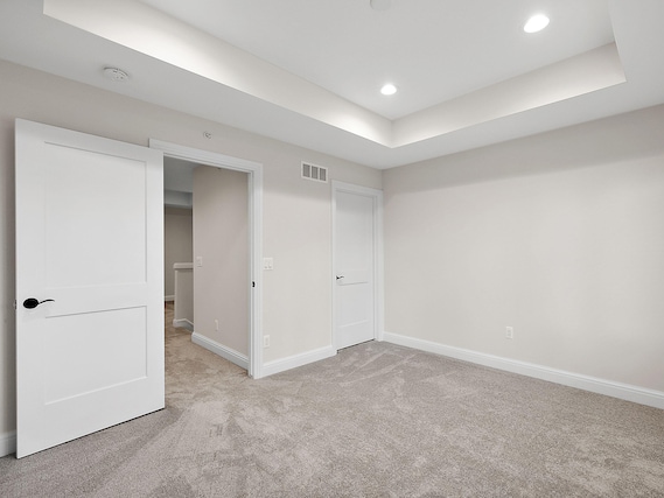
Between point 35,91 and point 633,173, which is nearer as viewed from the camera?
point 35,91

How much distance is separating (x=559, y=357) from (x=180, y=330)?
5261 millimetres

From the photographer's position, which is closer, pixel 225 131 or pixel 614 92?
pixel 614 92

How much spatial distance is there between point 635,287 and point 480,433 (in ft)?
6.20

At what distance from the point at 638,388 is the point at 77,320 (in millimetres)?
4435

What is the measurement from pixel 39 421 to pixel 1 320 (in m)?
0.68

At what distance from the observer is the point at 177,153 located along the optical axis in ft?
9.24

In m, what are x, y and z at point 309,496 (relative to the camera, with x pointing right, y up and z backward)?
(-0.11, -1.30, -1.70)

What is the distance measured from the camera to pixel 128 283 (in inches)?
98.0

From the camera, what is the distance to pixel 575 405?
263 cm

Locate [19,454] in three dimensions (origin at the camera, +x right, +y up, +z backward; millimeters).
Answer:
(-1900, -1251, -2039)

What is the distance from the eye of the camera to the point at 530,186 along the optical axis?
10.7 ft

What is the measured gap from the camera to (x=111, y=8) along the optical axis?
191 cm

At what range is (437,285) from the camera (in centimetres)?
406

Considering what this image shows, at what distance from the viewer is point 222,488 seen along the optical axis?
177 centimetres

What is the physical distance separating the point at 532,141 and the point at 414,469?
3202mm

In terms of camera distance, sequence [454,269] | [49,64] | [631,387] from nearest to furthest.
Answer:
[49,64], [631,387], [454,269]

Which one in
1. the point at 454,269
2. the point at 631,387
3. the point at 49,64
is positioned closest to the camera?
the point at 49,64

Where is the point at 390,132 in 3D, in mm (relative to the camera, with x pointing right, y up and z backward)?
(689, 1365, -3745)

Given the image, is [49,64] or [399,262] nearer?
[49,64]

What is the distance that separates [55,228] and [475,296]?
3.87m

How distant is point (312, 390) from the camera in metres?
3.00

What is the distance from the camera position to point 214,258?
14.1 feet
